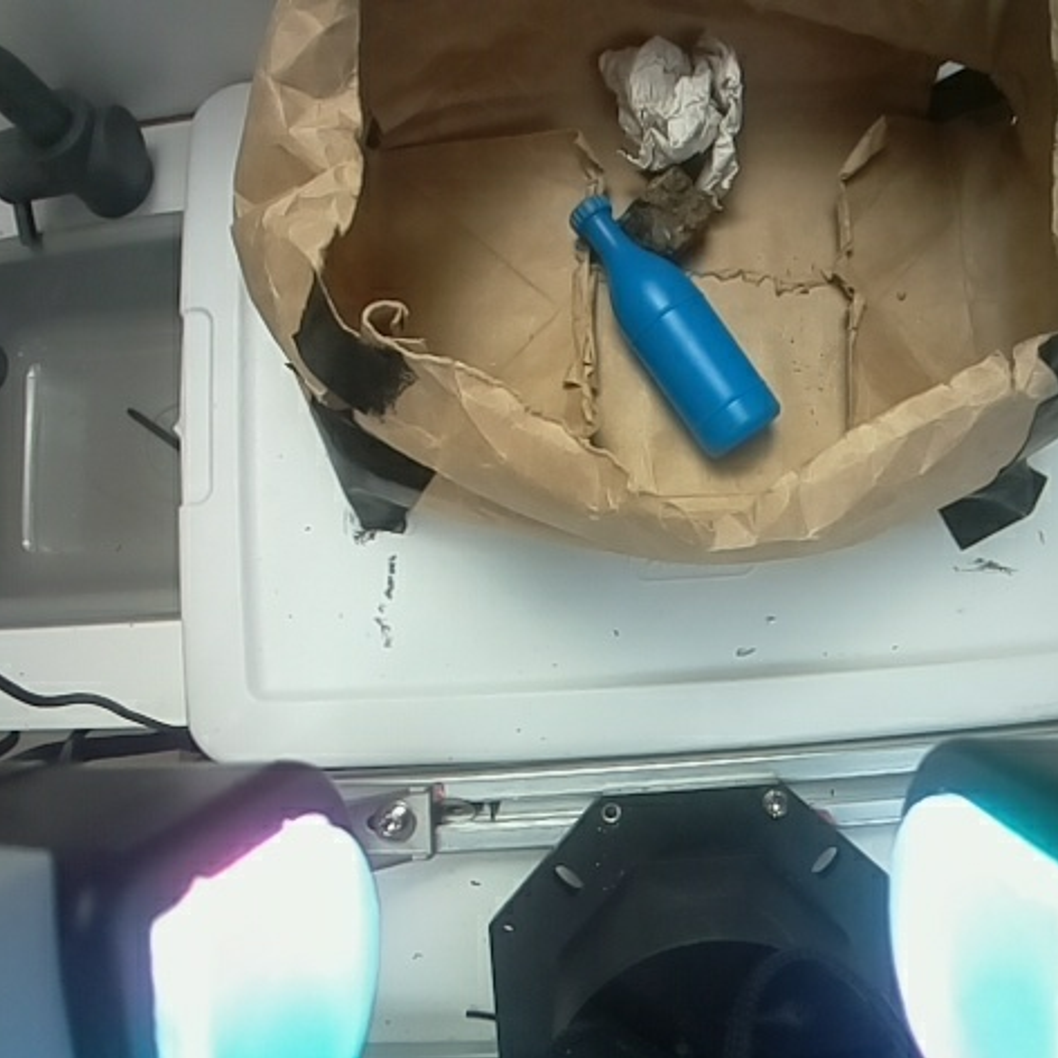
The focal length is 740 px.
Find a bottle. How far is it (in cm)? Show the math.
Pixel: (675, 335)
Opposite edges: (585, 203), (749, 438)
Size in the image = sqrt((749 - 585)**2 + (438 - 203)**2) = 287 px
Real size ~ 11.7 cm
Depth = focal length * real size / size in the image = 740 * 11.7 / 287 = 30.2 cm
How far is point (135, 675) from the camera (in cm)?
34.1
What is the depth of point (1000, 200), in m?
0.287
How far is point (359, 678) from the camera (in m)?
0.313
